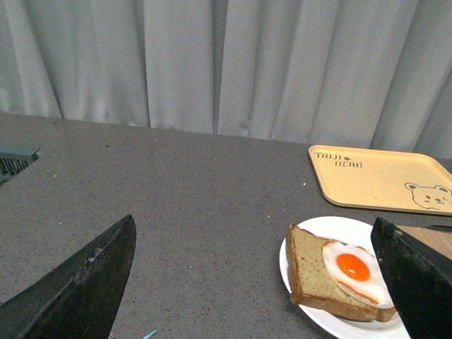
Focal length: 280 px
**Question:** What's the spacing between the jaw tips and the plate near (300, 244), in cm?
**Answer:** about 30.6 cm

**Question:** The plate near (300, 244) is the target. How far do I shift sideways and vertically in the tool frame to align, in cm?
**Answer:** 9.2 cm to the right, 20.8 cm down

